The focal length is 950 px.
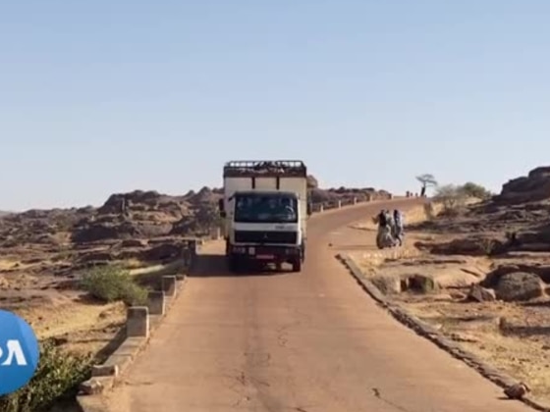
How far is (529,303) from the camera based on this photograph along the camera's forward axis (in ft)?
91.8

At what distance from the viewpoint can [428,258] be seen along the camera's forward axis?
121 ft

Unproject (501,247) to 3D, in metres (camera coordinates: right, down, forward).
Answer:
(10.15, 1.87, 42.37)

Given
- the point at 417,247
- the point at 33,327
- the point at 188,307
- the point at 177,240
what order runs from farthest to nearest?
1. the point at 177,240
2. the point at 417,247
3. the point at 33,327
4. the point at 188,307

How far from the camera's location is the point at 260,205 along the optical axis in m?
30.0

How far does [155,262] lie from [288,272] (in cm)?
1887

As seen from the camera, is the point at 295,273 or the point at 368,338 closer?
the point at 368,338

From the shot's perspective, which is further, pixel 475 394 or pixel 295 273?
pixel 295 273

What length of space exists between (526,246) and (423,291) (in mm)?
14061

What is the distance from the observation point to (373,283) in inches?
1154

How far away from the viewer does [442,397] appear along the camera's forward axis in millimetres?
12963

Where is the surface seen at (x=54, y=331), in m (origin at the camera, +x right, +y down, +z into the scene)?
(-5.98, 3.40, 26.05)

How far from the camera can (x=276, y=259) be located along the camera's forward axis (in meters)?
30.2

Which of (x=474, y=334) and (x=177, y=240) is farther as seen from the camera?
(x=177, y=240)

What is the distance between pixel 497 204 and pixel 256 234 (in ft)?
134

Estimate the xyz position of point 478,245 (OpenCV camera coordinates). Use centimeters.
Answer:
(903, 176, 4191)

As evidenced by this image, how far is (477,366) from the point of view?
602 inches

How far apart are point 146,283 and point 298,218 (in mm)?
8323

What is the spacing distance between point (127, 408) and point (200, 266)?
20763 mm

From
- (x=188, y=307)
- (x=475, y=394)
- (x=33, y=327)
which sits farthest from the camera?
(x=33, y=327)

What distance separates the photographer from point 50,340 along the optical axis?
1989 cm

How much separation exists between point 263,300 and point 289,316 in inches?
109

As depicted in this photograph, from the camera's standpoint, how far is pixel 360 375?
48.1 ft
